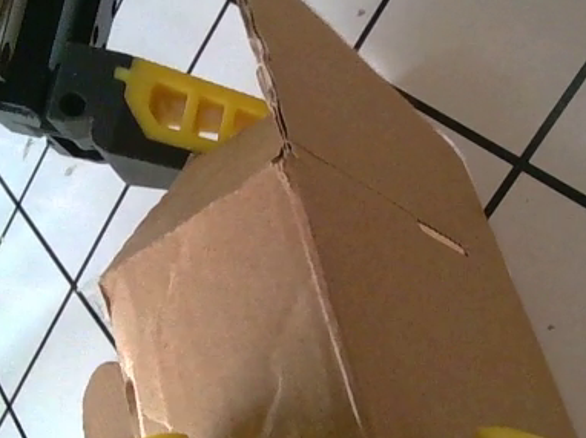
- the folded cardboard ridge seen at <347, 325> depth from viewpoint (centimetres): 8.9
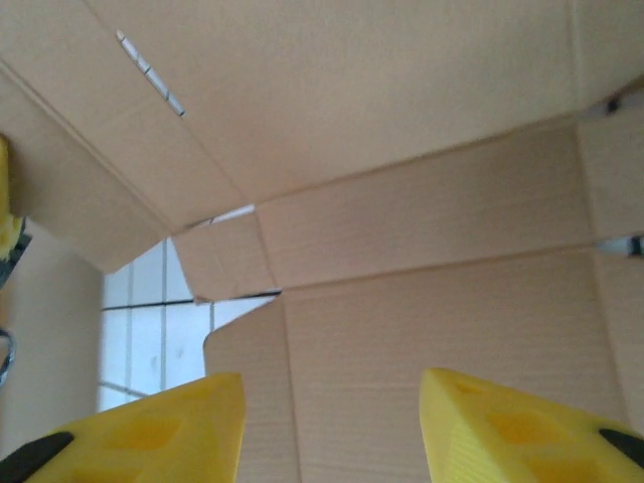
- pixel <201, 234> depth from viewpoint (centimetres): 22.1
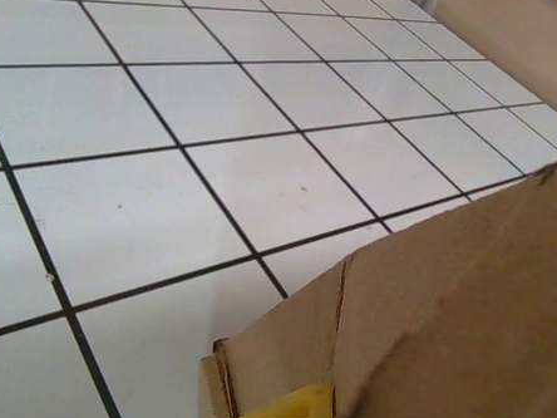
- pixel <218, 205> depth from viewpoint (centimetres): 30.3
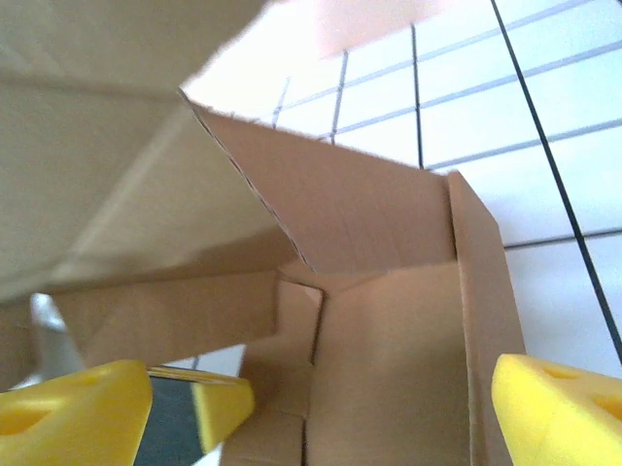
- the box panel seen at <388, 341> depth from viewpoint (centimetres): 25.8
